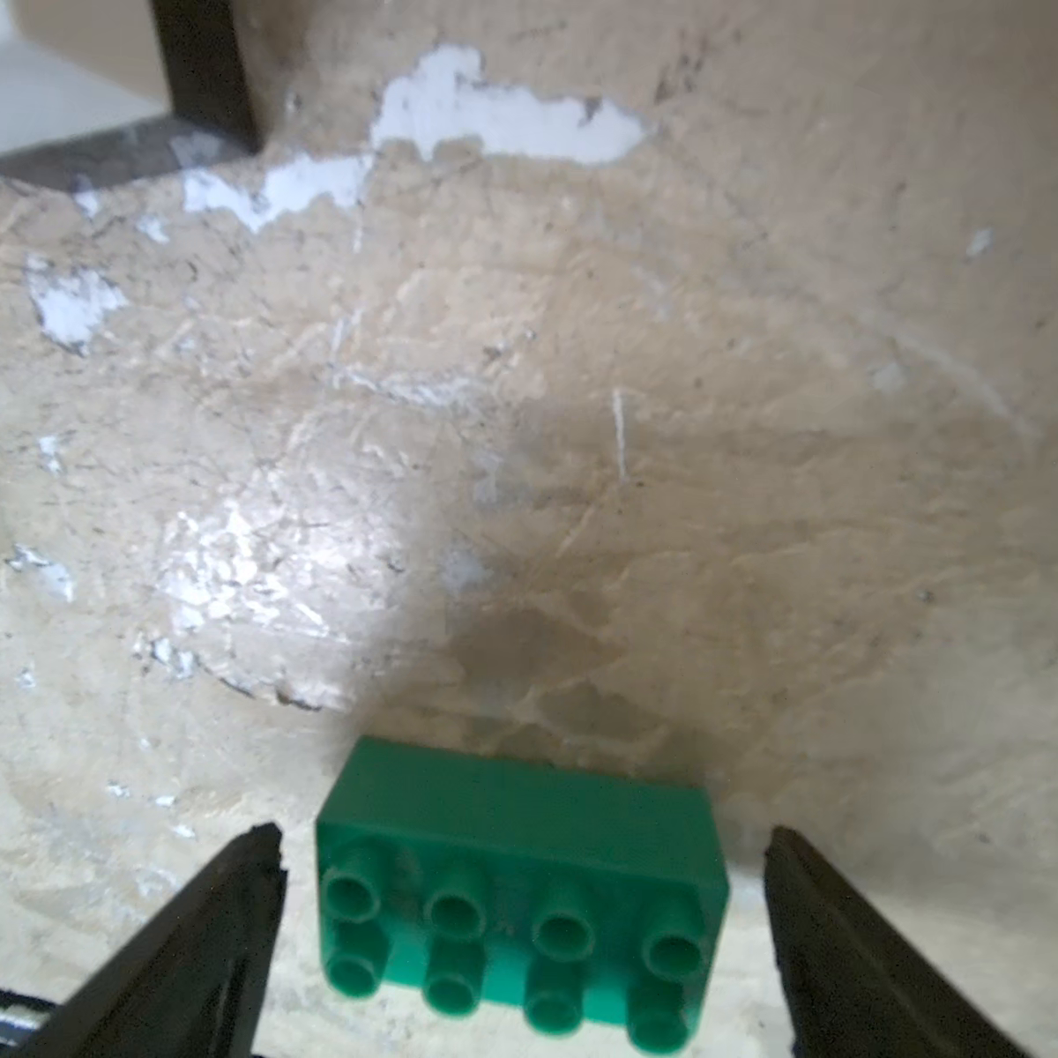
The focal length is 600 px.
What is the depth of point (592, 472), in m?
0.092
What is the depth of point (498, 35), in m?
0.077
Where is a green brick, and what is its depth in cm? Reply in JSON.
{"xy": [529, 887], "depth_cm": 8.9}
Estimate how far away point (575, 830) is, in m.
0.093
